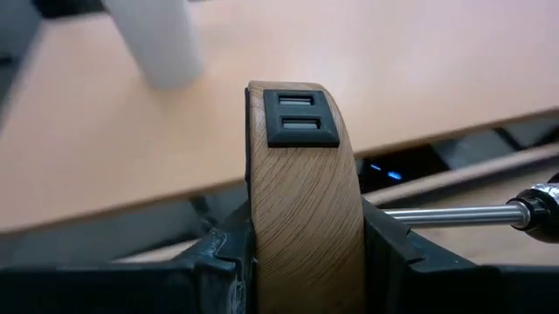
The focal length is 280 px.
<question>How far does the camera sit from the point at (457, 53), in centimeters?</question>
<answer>72.7cm</answer>
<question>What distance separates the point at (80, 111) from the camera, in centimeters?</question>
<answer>66.5cm</answer>
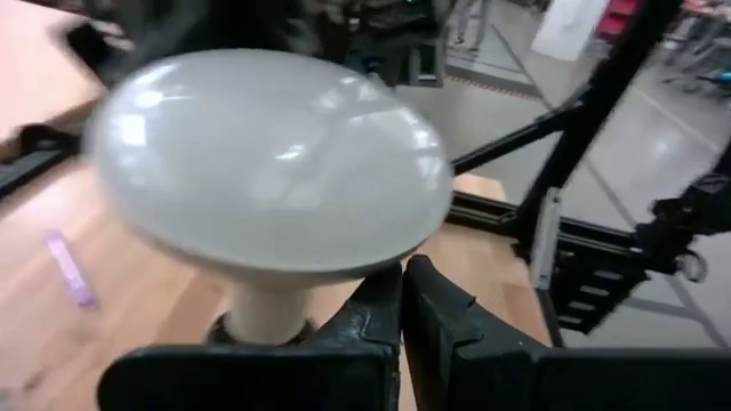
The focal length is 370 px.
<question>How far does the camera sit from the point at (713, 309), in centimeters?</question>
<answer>170.3cm</answer>
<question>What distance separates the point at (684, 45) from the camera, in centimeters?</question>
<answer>363.3cm</answer>
